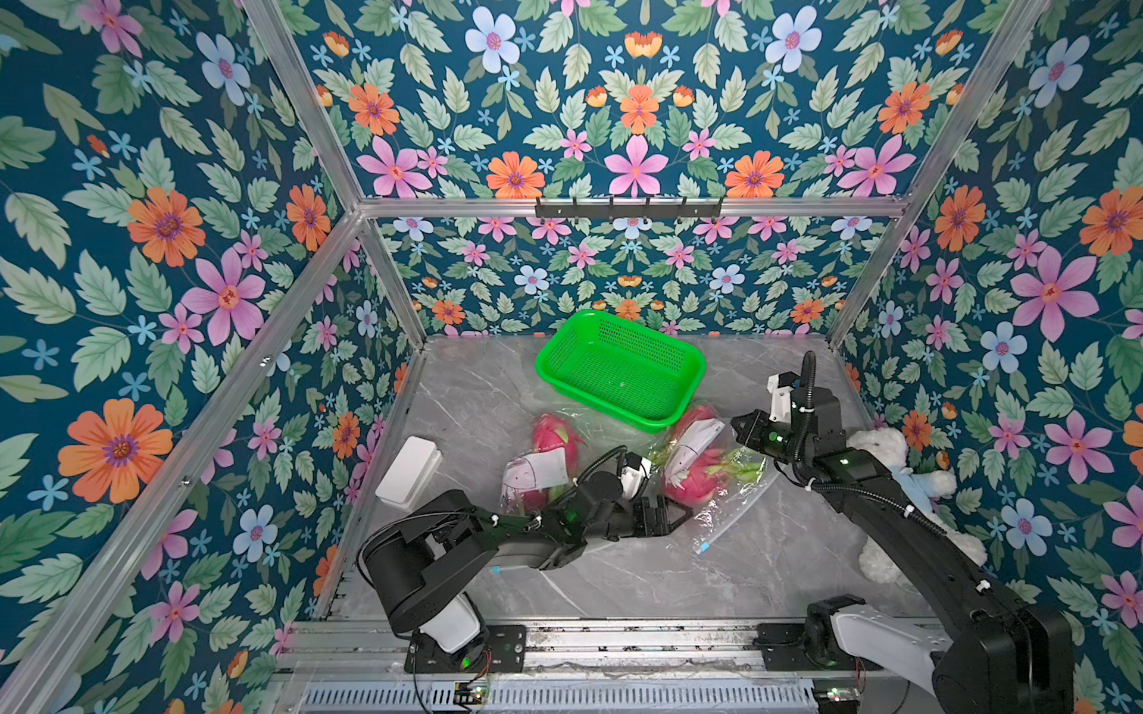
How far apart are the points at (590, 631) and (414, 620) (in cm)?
43.1
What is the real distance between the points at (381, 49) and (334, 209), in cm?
32.1
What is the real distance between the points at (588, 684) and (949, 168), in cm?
116.9
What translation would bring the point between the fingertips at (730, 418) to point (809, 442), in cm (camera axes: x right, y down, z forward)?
5.1, 1.4, -21.0
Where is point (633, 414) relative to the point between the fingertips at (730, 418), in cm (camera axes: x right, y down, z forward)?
-17.7, 0.3, 12.8
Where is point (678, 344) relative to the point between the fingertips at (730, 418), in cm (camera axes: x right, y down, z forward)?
-5.4, -16.1, 26.6
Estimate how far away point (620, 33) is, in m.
0.714
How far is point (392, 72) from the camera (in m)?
0.761
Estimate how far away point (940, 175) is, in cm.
87.5
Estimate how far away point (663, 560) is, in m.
0.851
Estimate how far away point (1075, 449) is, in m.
0.640
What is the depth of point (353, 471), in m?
0.972
